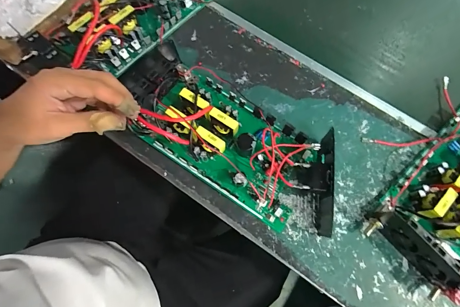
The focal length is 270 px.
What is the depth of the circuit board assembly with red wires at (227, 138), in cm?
35.9
